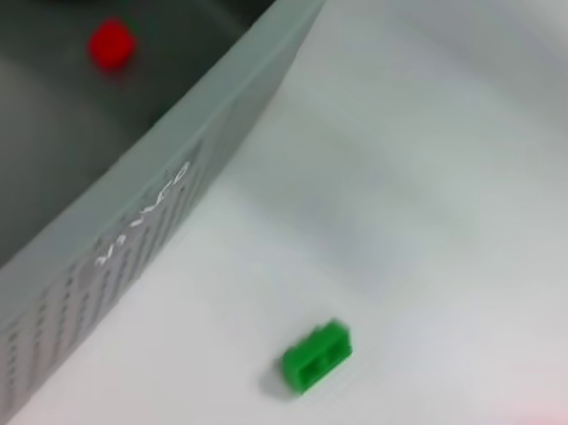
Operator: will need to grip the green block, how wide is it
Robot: roughly 18 mm
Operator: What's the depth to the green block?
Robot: roughly 345 mm
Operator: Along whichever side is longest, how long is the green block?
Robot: roughly 35 mm
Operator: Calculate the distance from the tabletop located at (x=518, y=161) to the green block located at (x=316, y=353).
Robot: roughly 173 mm
